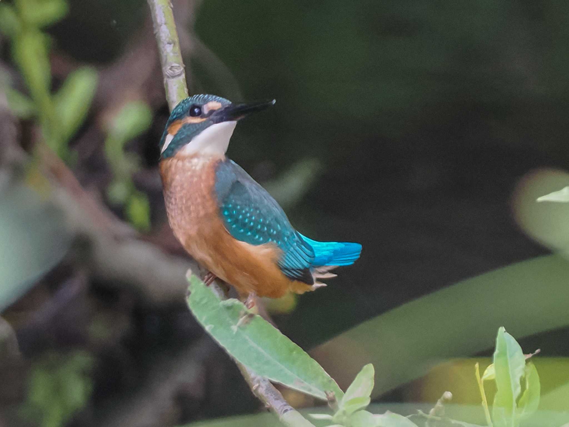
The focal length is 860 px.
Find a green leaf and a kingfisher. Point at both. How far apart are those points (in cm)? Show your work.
Green leaf: pixel (257, 344), depth ≈ 38.1 cm
Kingfisher: pixel (234, 209), depth ≈ 47.0 cm
Gap across the image ≈ 6.2 cm
Depth gap = 47.0 - 38.1 = 8.9 cm
Total distance = √(gap across the image² + depth gap²) = √(6.2² + 8.9²) = 10.8 cm
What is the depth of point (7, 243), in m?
0.61
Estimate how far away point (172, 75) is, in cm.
54.2
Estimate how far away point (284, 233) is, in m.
0.49
